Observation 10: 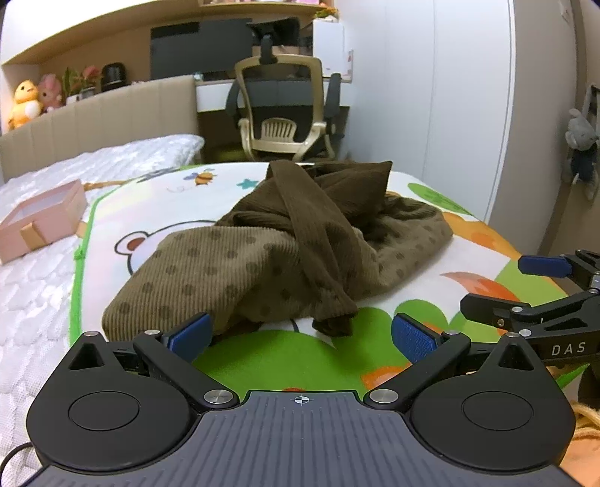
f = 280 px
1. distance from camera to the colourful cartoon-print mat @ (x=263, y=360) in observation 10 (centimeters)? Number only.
22.3
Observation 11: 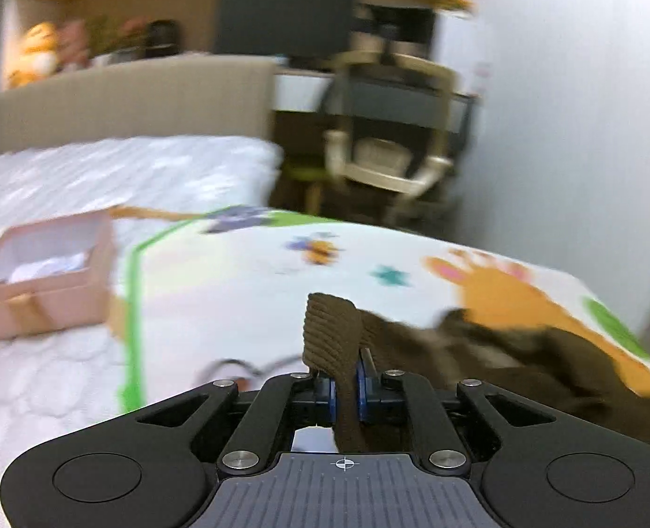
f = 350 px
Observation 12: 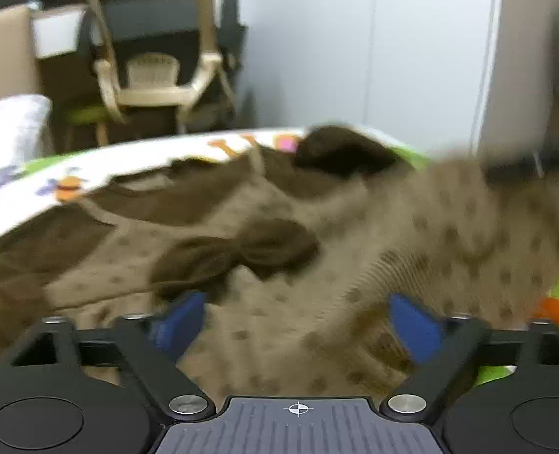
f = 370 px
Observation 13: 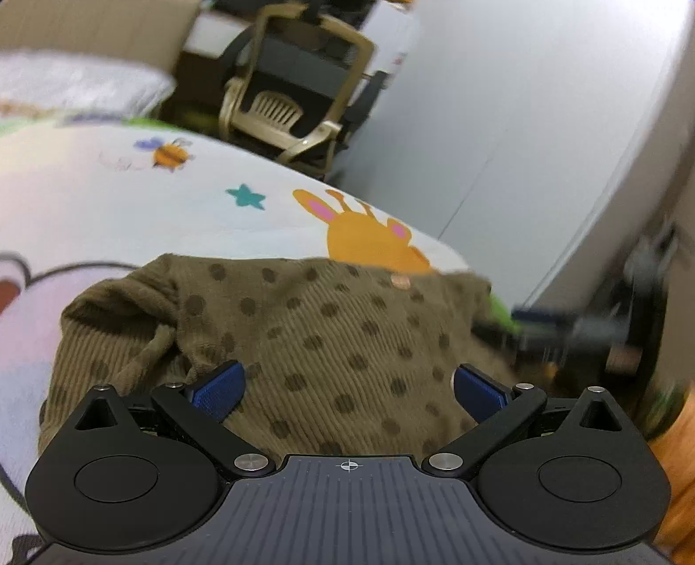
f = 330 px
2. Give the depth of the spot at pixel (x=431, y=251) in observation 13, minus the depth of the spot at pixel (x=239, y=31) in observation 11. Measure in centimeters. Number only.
-97.1
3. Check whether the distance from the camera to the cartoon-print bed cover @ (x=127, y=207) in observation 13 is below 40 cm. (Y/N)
Y
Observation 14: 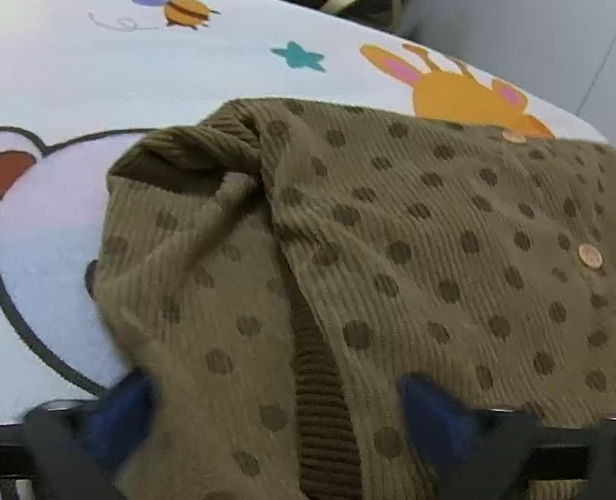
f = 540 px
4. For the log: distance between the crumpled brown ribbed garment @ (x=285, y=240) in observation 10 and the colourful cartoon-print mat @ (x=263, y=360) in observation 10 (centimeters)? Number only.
10.5
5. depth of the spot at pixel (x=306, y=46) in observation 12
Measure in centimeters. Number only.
121.0
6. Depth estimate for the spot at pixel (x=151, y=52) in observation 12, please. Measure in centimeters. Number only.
118.6
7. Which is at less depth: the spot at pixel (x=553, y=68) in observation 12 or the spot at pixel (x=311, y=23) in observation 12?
spot at pixel (x=553, y=68) in observation 12
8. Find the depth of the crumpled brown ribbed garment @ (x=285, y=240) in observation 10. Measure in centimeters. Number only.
23.9
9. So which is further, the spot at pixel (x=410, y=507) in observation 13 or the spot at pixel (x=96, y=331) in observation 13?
spot at pixel (x=96, y=331) in observation 13
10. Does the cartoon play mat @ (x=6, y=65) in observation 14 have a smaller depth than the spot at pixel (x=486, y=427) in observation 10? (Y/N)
N
